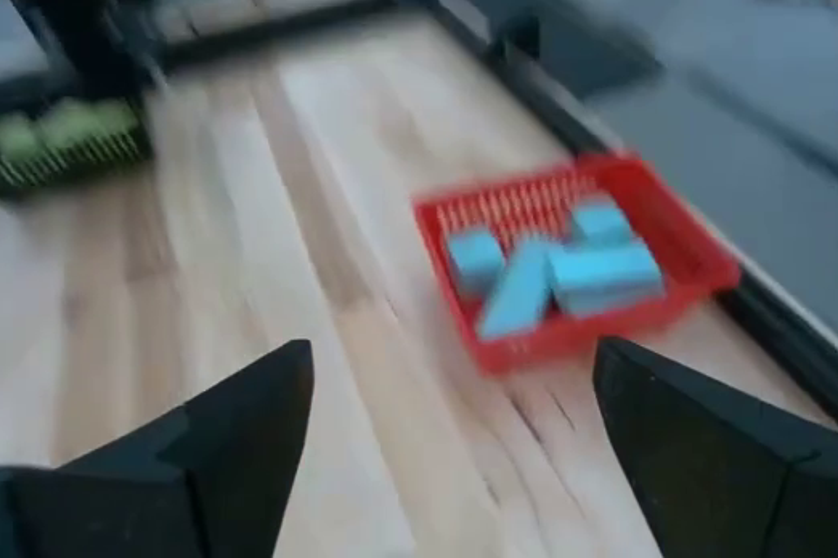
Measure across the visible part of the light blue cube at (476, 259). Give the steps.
Actual size ≈ 4.2 cm
Edges: (469, 229), (486, 295)
Apparent size = sqrt((486 - 469)^2 + (295 - 229)^2) = 68 px
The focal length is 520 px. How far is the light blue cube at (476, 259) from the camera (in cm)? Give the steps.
Depth = focal length * actual size / apparent size = 520 * 4.2 / 68 = 32.1 cm
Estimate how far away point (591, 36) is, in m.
0.588
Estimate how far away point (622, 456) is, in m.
0.095
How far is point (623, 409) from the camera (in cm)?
9.4
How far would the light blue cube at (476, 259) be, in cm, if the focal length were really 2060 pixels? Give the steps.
Depth = focal length * actual size / apparent size = 2060 * 4.2 / 68 = 127.2 cm
